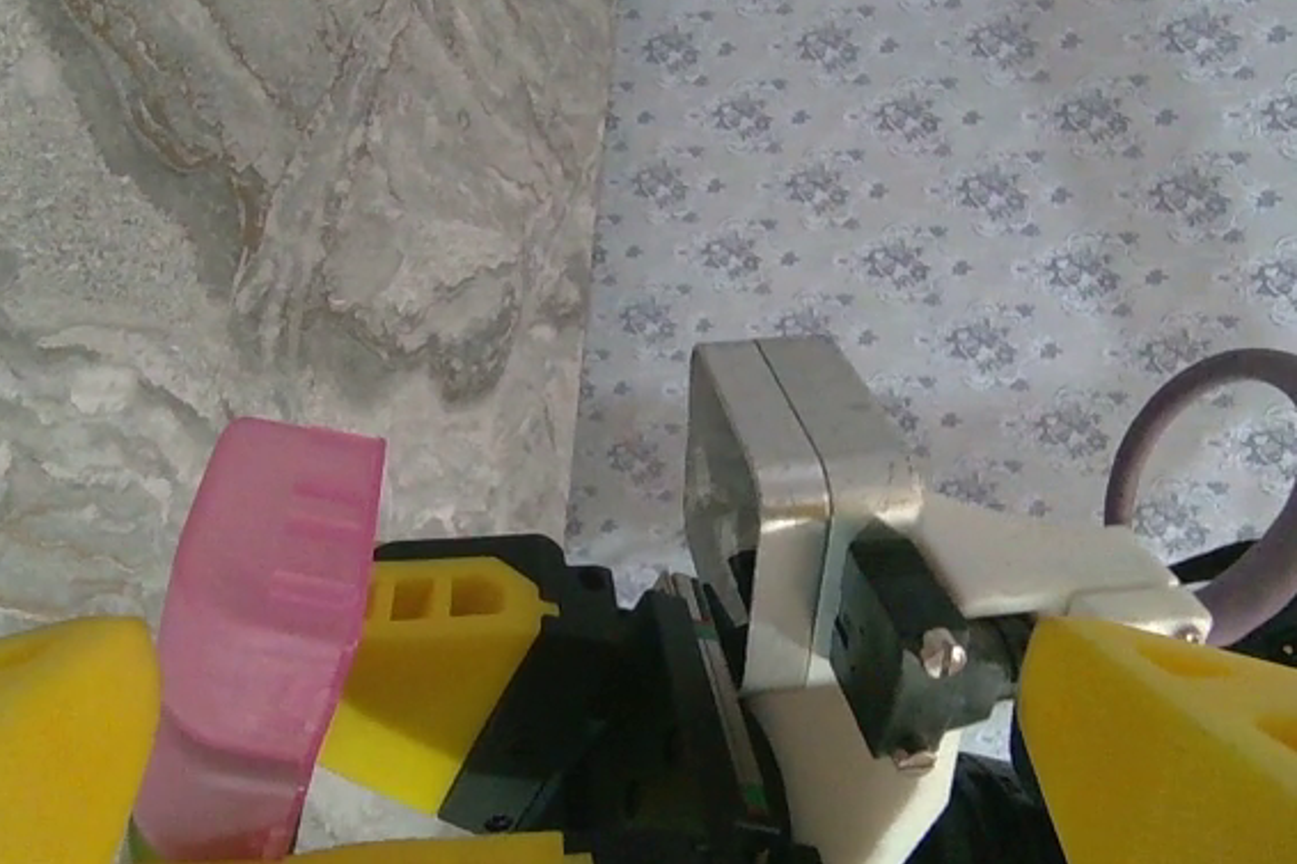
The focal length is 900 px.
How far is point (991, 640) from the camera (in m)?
0.11
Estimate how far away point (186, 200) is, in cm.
30.1
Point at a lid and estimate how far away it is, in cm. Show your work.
Position in the image: (269, 649)
Opposite edges: (161, 627), (348, 664)
Size in the image = √((348 − 161)² + (664 − 627)²) = 191 px
True size ≈ 2.1 cm
Depth = focal length × true size ÷ size in the image = 900 × 2.1 ÷ 191 = 9.9 cm
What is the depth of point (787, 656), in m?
0.12
